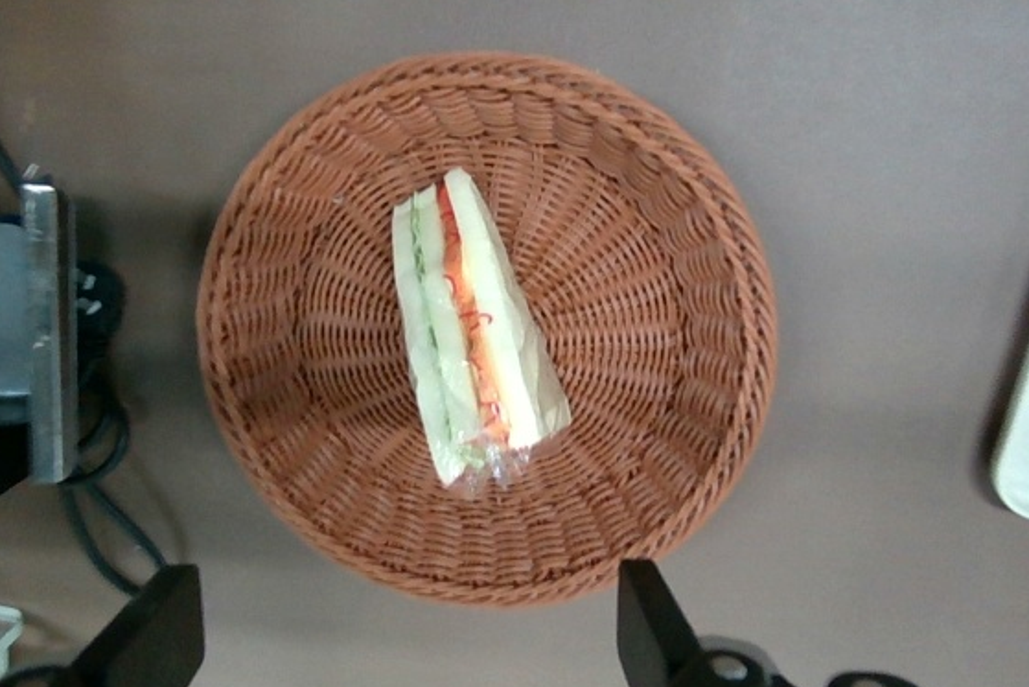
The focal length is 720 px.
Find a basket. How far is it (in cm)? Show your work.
Position in the image: (628, 231)
Edge pixels: (197, 329), (775, 329)
Span in pixels = 775 - 197 = 578 px
True span ≈ 29.0 cm
Depth = focal length * true span / span in pixels = 720 * 29.0 / 578 = 36.1 cm
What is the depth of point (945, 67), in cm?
35.6
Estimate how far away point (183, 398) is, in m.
0.44
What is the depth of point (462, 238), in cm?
33.5
